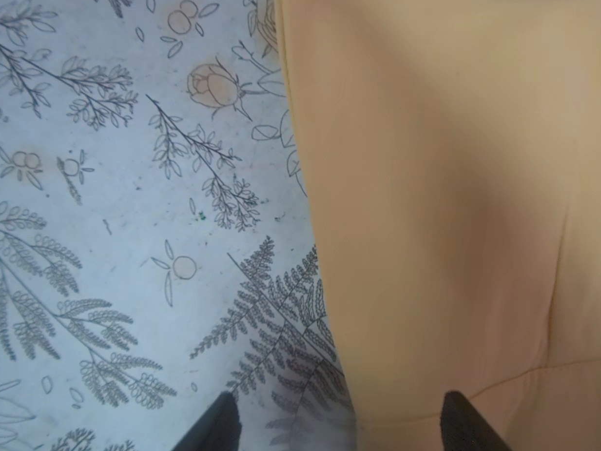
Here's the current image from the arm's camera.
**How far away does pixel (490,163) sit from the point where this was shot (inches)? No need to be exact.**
5 inches

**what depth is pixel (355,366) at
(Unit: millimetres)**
125 millimetres

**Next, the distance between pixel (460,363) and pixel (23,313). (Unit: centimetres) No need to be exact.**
16 centimetres

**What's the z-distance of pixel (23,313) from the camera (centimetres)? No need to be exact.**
13 centimetres

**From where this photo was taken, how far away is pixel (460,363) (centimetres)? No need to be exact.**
12 centimetres

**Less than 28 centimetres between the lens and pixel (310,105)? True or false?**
True

